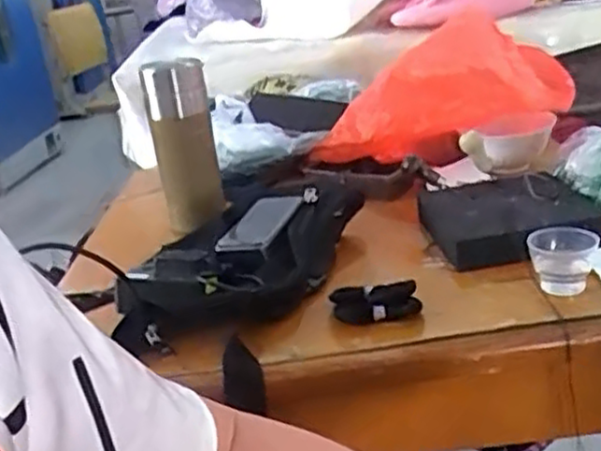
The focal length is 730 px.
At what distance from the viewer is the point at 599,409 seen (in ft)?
1.92

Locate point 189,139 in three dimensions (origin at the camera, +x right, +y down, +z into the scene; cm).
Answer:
(-12.5, -9.6, 82.8)

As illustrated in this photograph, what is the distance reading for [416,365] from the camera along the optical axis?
22.25 inches

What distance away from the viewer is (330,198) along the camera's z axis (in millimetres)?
756

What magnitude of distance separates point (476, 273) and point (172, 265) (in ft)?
0.89

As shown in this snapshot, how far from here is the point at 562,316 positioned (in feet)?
1.86

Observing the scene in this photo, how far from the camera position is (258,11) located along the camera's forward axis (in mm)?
1380

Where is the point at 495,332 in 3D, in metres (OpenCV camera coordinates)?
(0.152, 0.083, 0.566)

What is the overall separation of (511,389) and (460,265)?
0.464 feet

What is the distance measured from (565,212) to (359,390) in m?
0.26

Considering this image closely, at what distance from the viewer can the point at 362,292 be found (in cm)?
61.6

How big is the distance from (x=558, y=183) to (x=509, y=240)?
11.9 centimetres

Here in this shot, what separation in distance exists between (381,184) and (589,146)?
239 mm

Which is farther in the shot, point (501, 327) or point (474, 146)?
point (474, 146)

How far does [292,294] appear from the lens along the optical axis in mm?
642

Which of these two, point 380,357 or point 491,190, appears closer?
point 380,357

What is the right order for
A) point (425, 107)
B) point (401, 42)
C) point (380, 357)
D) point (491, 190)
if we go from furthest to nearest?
point (401, 42) > point (425, 107) > point (491, 190) > point (380, 357)

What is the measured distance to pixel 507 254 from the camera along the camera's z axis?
0.66 metres

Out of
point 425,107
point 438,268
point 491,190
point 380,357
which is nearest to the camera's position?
point 380,357

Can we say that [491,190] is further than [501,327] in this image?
Yes

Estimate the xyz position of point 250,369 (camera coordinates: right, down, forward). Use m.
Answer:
(-0.039, 0.114, 0.584)

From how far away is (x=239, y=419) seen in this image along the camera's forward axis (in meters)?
0.40

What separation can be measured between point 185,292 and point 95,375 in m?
0.33
